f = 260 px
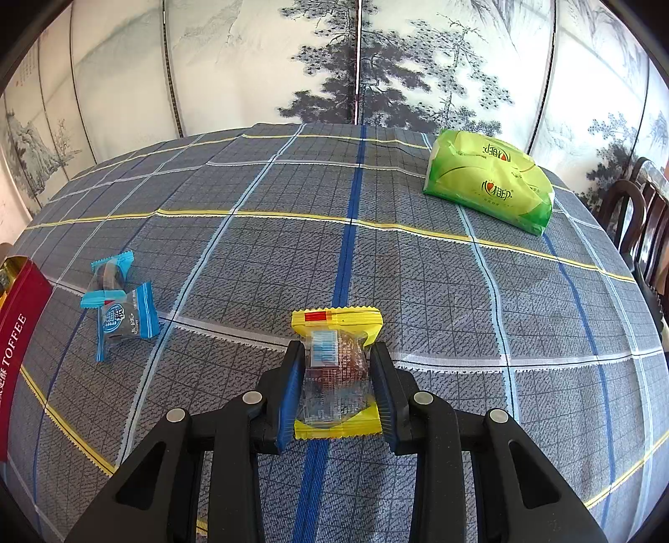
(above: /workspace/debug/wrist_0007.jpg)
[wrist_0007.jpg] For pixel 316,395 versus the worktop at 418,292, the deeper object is the worktop at 418,292.
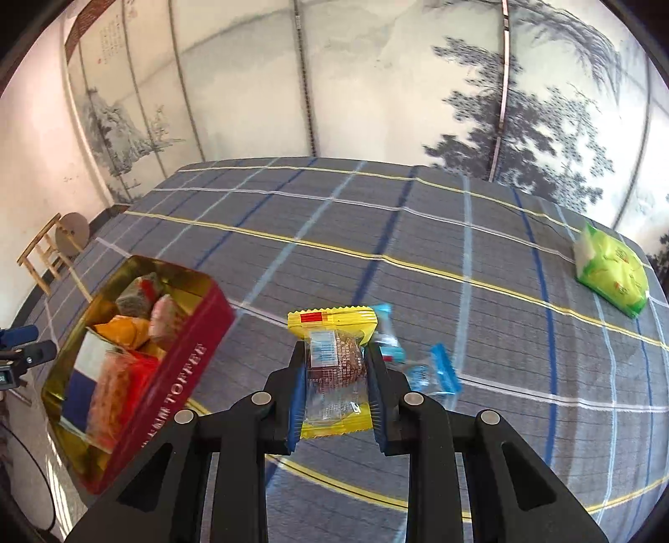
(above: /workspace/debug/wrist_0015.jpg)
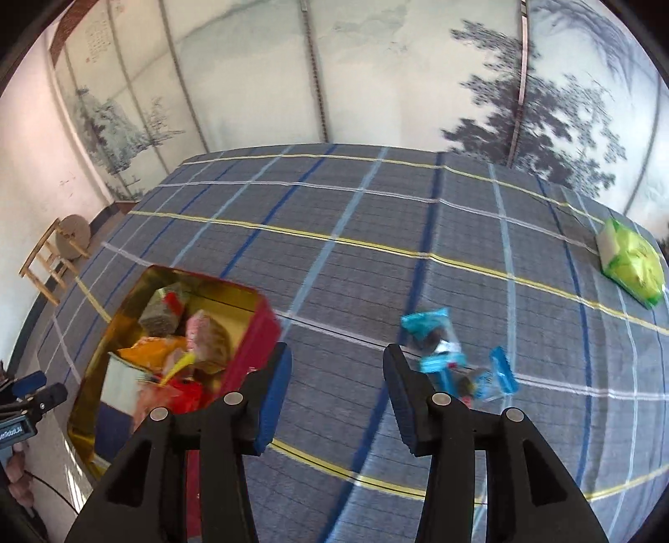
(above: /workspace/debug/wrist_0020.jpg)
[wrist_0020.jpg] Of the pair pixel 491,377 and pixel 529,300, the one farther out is pixel 529,300.
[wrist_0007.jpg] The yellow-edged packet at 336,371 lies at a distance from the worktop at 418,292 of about 3.2 inches.
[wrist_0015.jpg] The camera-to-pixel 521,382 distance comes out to 6.5 inches.
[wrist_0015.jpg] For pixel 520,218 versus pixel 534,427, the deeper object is pixel 520,218.
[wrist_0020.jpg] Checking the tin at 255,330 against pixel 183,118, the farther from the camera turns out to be pixel 183,118.
